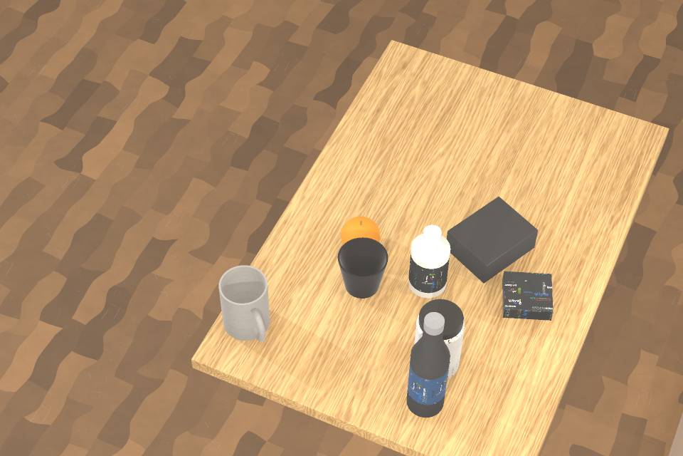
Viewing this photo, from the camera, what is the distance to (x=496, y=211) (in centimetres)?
218.7

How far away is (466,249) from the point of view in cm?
214.1

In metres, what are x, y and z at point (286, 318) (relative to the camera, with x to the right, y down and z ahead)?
(-0.093, 0.153, 2.107)

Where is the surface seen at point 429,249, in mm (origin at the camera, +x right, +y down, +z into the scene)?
(144, 34, 2051)

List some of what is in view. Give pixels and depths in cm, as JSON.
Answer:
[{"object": "bottle", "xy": [428, 369], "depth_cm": 188.1}]

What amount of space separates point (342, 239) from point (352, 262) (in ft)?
0.155

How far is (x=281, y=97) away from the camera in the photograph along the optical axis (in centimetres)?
328.1

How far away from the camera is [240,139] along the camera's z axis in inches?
125.59

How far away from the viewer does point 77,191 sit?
3.080 meters

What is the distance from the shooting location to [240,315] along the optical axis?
202.1 centimetres

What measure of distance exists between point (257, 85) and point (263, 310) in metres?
1.370

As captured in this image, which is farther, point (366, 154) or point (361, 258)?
point (366, 154)

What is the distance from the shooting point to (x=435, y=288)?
2116 millimetres

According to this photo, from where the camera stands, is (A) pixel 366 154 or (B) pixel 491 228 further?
(A) pixel 366 154

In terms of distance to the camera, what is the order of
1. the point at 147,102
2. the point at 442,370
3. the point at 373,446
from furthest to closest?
the point at 147,102
the point at 373,446
the point at 442,370

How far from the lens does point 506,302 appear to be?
2098 mm

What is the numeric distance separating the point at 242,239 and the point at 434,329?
123.5 cm

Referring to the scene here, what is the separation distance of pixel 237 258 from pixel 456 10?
103.6cm
